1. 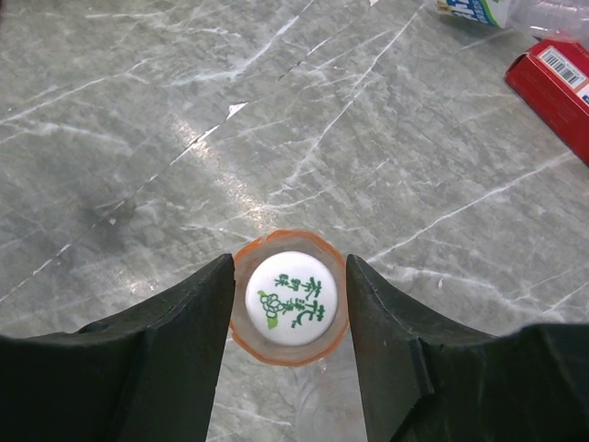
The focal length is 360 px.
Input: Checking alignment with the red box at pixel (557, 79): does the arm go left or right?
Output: right
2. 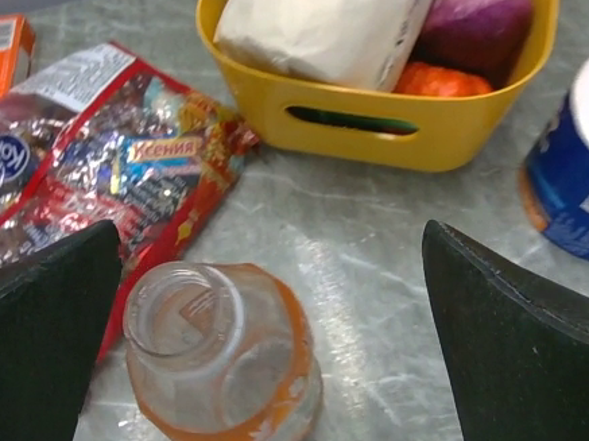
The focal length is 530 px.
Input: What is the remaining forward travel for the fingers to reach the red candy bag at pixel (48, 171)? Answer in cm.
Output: 13.9 cm
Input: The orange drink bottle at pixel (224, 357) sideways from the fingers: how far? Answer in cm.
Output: left: 1.1 cm
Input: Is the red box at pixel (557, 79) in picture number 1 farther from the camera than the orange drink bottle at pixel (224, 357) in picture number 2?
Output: yes
